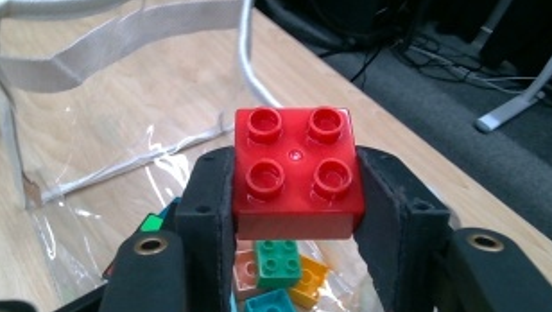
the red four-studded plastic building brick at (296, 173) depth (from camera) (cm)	10
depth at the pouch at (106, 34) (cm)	24
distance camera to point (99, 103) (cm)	42
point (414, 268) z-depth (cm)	7
